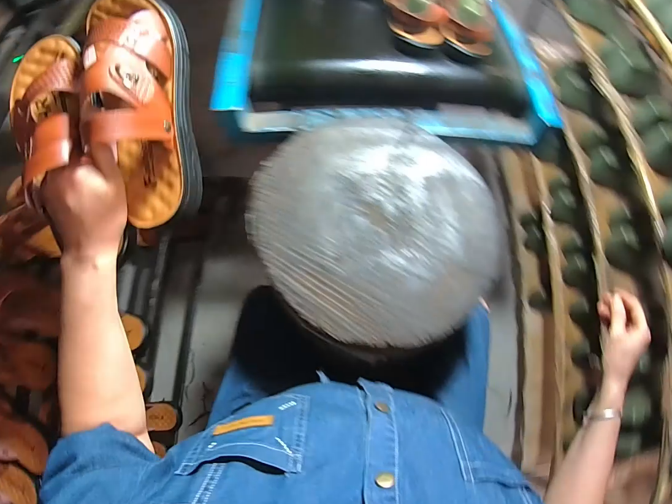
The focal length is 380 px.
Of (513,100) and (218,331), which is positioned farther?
(218,331)

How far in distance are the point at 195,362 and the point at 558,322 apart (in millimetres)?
1074

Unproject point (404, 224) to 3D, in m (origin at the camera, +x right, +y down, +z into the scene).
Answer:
(0.095, -0.038, 0.518)

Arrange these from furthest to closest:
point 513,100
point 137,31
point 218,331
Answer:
point 218,331
point 513,100
point 137,31

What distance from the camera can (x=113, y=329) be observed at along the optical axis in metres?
0.311

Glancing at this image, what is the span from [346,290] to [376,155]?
0.212 m

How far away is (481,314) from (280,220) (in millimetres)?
414

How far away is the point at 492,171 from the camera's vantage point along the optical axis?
1.379m

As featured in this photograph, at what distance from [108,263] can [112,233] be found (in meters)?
0.029

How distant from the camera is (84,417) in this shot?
28.4 centimetres

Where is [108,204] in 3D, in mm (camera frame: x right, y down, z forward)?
(-192, -42, 278)

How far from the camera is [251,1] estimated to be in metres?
0.658

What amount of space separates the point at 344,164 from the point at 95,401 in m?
0.452

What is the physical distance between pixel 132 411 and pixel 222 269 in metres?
0.829

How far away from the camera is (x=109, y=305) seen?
0.999ft

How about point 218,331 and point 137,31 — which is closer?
point 137,31

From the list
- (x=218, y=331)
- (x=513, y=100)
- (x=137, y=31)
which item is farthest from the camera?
(x=218, y=331)

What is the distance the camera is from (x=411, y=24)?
60.2 centimetres

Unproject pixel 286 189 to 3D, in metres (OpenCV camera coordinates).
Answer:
(-0.070, -0.090, 0.537)

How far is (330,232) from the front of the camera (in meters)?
0.516

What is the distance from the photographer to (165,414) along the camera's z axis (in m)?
0.923

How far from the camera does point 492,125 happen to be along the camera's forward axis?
2.058 ft
